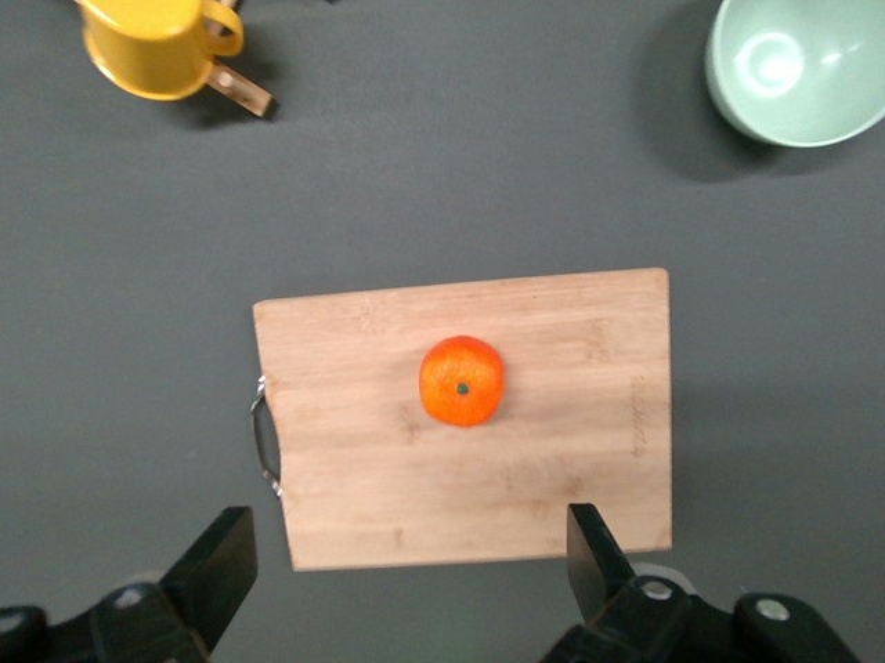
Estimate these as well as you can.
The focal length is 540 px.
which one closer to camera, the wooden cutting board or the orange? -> the orange
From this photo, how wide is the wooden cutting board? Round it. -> roughly 33 centimetres
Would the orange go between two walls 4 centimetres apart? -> no
